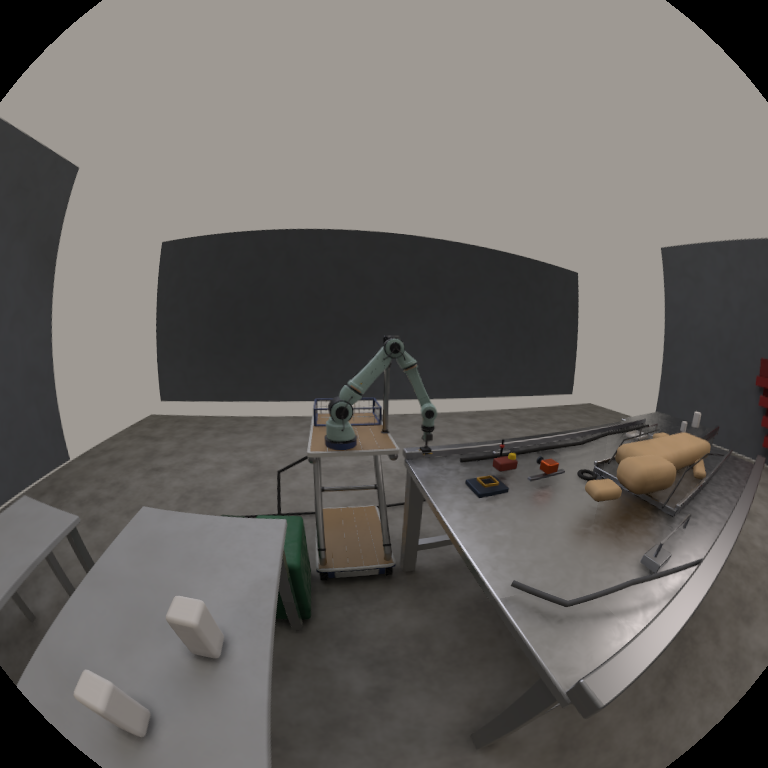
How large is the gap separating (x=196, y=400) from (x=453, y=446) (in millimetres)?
6480

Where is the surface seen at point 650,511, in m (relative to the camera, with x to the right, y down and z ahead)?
(1.241, 0.594, 0.828)

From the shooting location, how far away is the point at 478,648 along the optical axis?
100.5cm

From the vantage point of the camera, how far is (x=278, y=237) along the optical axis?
5.634 m

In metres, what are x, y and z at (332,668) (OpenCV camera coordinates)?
(-0.254, 1.404, 0.901)

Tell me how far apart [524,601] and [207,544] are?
110.1 centimetres

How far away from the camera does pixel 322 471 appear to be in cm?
313.6

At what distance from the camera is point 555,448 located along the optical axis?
167.1cm

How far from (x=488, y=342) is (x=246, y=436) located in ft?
19.718

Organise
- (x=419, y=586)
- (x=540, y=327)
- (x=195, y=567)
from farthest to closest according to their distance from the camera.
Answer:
(x=540, y=327), (x=419, y=586), (x=195, y=567)

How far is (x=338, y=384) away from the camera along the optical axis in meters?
6.506

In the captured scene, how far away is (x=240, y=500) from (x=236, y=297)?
4930 millimetres

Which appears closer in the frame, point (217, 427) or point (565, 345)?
point (217, 427)

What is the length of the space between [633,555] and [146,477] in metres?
4.074

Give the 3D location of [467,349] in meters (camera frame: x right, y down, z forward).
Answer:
(2.100, -0.868, 6.980)

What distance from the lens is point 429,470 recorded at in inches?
57.41

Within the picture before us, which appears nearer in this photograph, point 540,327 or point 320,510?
point 320,510

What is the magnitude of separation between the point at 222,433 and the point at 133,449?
1518 millimetres

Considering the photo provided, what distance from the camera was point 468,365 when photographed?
706.0cm

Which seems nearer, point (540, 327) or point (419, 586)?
point (419, 586)

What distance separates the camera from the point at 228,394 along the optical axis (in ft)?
19.772

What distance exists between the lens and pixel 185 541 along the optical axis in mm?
812

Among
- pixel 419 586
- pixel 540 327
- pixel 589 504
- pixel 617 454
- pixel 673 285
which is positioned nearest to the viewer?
pixel 589 504
